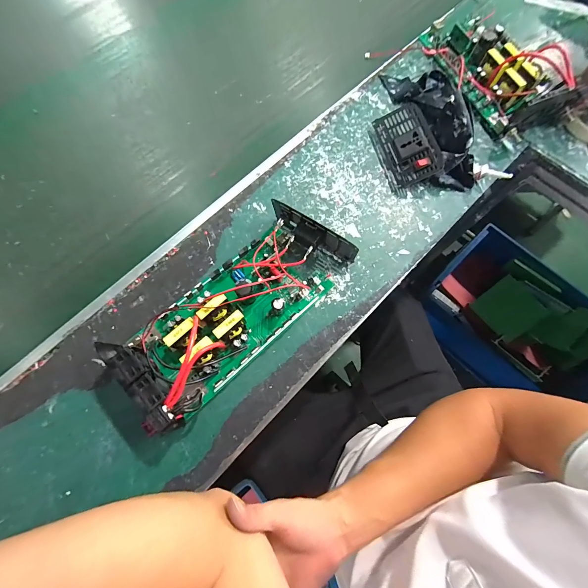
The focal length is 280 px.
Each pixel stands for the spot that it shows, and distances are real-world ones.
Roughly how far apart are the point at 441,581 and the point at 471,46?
750 mm

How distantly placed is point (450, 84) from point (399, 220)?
0.28m

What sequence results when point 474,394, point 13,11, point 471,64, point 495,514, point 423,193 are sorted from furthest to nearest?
point 13,11 > point 471,64 > point 423,193 > point 474,394 > point 495,514

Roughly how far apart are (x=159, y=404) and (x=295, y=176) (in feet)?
1.22

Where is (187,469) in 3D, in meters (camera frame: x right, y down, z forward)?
(-0.129, 0.214, 0.344)

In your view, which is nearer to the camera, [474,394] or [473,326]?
[474,394]

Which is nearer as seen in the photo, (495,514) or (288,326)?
(495,514)

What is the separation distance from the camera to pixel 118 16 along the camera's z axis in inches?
31.17

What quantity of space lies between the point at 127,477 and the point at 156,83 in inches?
33.34

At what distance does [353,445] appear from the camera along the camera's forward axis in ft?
1.55

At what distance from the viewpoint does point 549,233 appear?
1.24 m

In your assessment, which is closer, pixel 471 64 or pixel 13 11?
pixel 471 64

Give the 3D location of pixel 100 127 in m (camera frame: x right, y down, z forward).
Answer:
(-0.458, -0.393, 0.668)

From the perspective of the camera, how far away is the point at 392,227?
432mm

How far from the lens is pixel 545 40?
0.54 m

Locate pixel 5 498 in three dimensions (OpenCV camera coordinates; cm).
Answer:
(-33.7, 23.8, 33.0)

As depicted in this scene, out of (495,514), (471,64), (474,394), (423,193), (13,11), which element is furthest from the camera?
(13,11)

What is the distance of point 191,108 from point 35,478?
84.5cm

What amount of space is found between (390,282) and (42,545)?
412 mm

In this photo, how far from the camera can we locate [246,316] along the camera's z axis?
38.4 cm

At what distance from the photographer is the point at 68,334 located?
0.39 meters

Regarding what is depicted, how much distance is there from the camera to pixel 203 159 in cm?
84.3

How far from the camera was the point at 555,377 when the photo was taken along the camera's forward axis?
0.91m
